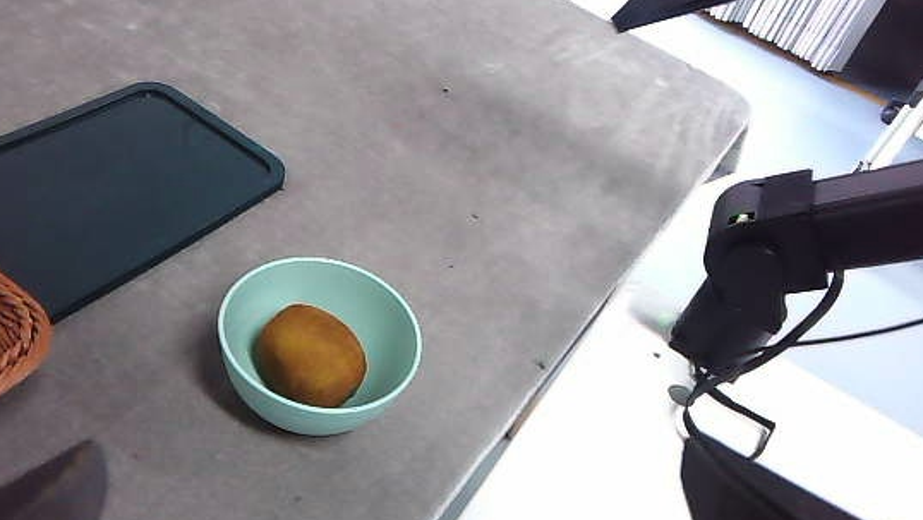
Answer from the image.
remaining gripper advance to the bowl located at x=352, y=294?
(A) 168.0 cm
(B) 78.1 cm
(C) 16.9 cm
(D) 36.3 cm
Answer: (D) 36.3 cm
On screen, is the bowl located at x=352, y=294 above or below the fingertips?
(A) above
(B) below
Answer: (A) above
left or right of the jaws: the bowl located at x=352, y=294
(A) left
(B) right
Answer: (A) left
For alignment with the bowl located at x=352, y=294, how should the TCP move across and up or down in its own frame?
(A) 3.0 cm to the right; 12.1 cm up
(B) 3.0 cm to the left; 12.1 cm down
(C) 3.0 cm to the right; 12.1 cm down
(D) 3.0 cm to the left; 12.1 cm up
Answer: (B) 3.0 cm to the left; 12.1 cm down
